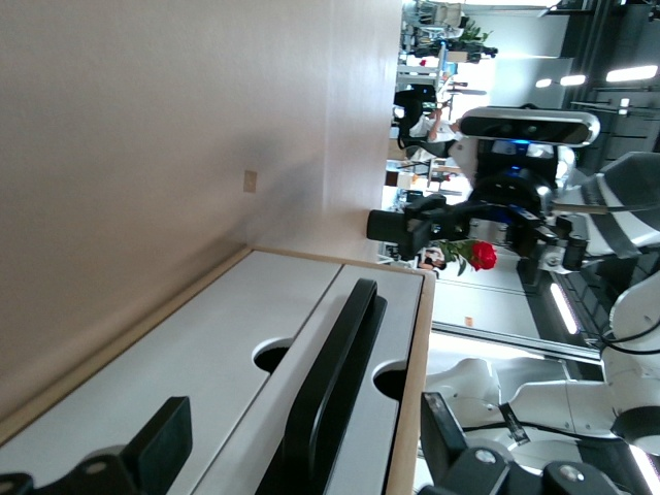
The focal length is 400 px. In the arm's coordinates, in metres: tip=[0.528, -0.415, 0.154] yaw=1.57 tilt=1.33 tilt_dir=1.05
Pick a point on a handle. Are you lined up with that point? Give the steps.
Handle: pixel (340, 362)
Spot straight below the gripper: (11, 331)
Error right in the image ~ 0.050 m
Error up in the image ~ -0.032 m
Image right, in the arm's axes = (cos(yaw), sin(yaw)) = (cos(1.57), sin(1.57)) = (0.001, 1.000)
Image up, in the arm's axes = (-sin(yaw), cos(yaw)) = (-1.000, 0.001)
Move = error right * image right + error up * image up = 0.050 * (0.001, 1.000) + (-0.032) * (-1.000, 0.001) = (0.032, 0.050) m
Target = tip + move = (0.528, -0.415) + (0.032, 0.050) = (0.560, -0.365) m
Length of the move = sqrt(0.032**2 + 0.050**2) = 0.059 m
Lined up (within 0.02 m)? 0.059 >= 0.02, so no
